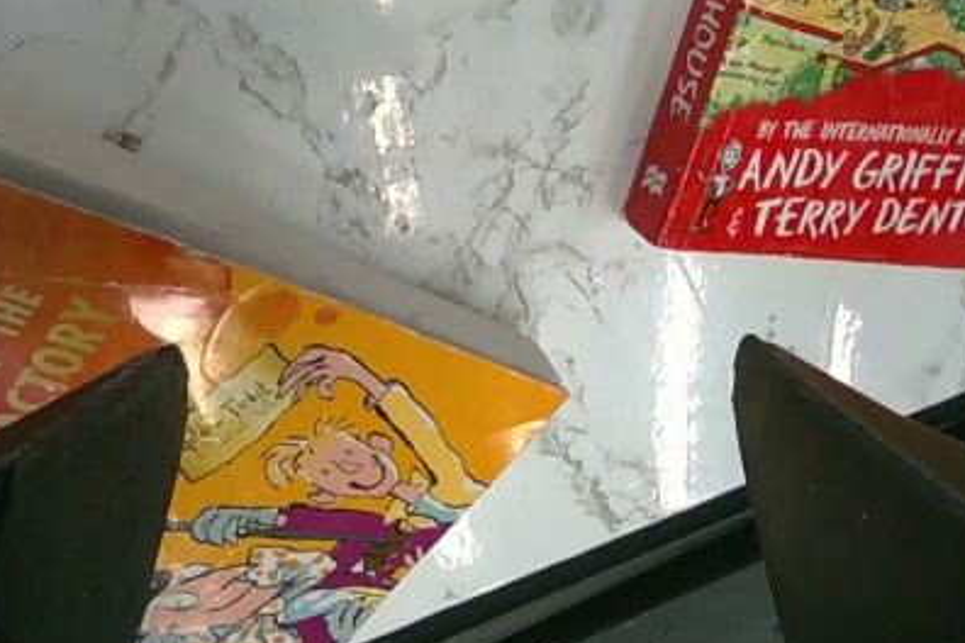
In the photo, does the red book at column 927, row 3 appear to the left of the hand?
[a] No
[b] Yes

[a]

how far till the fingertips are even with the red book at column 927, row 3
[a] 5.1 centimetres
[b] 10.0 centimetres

[b]

